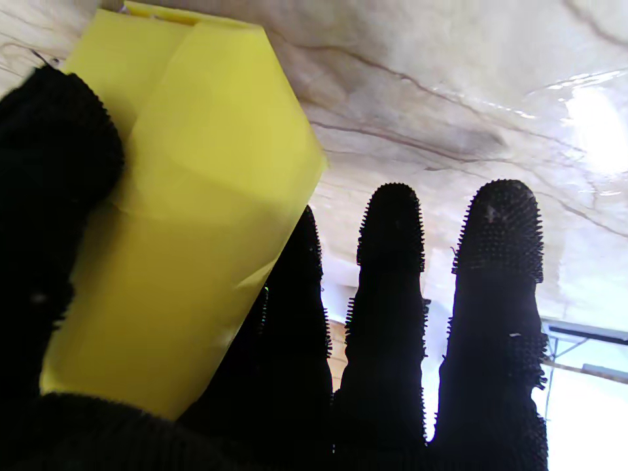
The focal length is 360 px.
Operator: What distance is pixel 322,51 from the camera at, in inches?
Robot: 3.5 inches
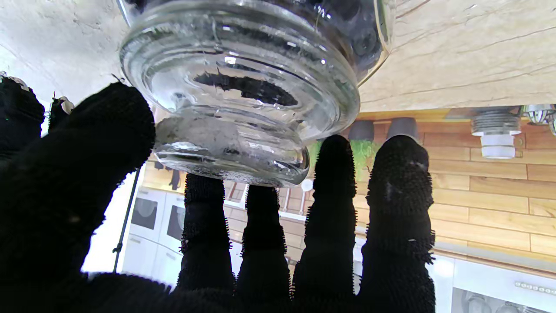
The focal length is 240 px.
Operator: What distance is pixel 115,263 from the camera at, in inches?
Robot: 44.0 inches
